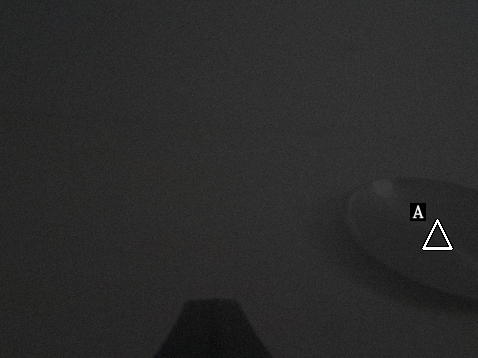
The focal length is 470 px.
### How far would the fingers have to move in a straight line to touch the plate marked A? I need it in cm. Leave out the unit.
42.1

